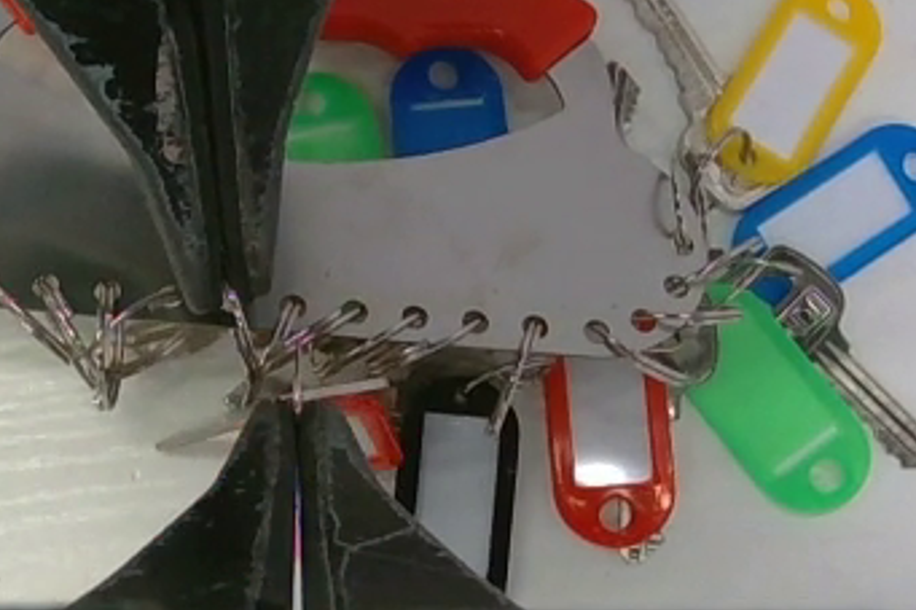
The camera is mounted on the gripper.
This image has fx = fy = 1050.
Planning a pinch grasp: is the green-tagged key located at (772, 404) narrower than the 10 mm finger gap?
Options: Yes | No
No
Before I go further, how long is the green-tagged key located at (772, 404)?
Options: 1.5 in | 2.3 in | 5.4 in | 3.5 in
1.5 in
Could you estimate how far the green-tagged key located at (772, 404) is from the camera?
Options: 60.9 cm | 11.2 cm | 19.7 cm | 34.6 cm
19.7 cm
